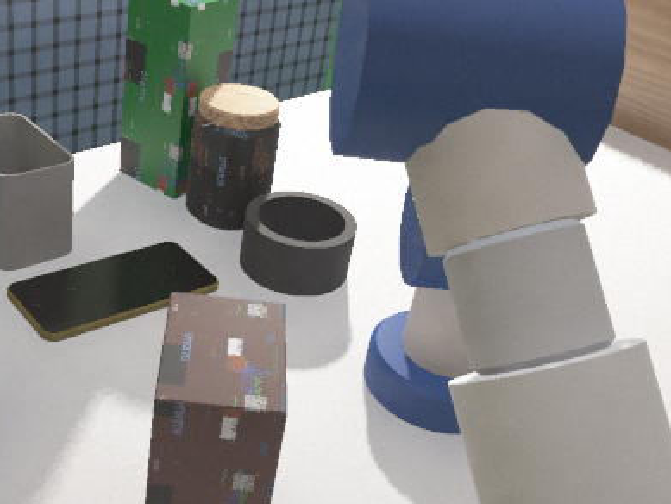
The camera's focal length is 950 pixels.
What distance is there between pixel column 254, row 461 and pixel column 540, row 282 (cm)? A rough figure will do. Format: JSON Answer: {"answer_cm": 17}
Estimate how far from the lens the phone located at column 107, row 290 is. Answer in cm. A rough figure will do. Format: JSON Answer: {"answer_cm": 74}
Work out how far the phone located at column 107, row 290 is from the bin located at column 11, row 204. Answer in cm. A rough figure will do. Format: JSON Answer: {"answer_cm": 10}
